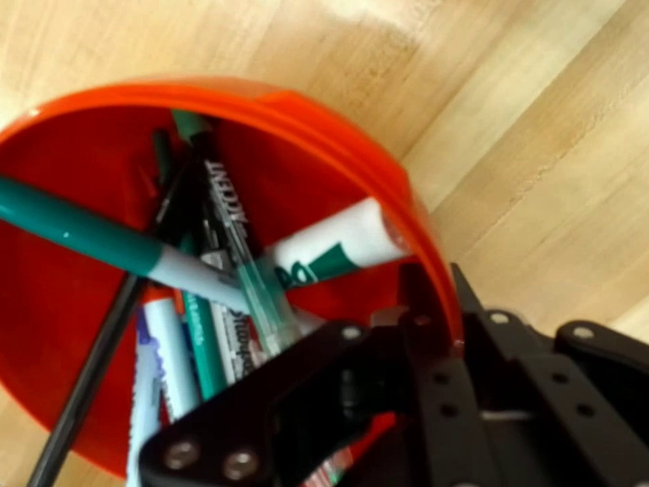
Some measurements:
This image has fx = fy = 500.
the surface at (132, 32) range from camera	224 millimeters.
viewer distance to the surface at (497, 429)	90 millimeters.
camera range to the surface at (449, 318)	126 millimeters.
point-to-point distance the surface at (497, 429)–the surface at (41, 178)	148 millimeters.
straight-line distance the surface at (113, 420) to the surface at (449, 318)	136 millimeters.
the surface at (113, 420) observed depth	189 millimeters.
